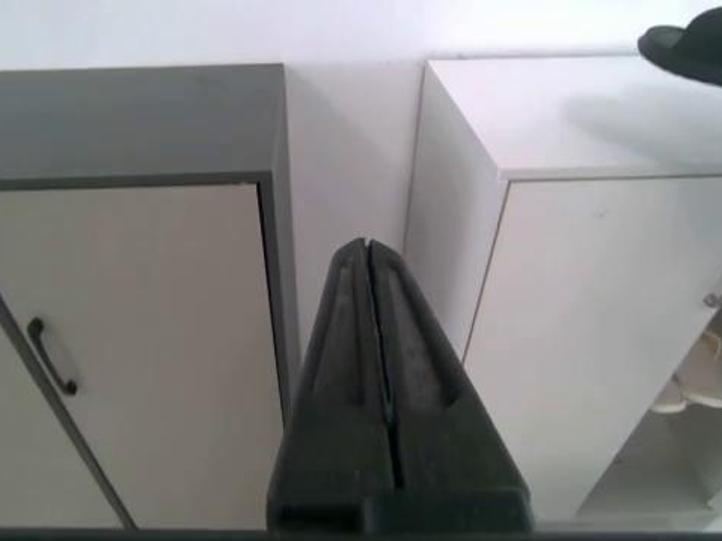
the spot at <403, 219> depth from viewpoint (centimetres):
72
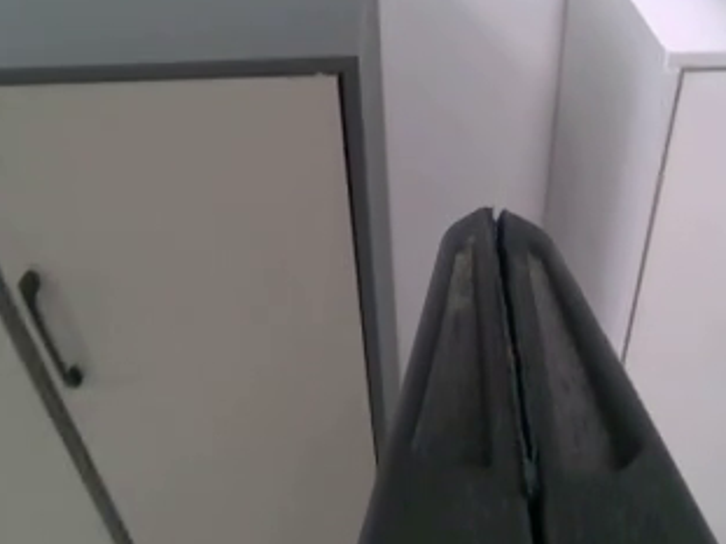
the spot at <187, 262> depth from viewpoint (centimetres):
51
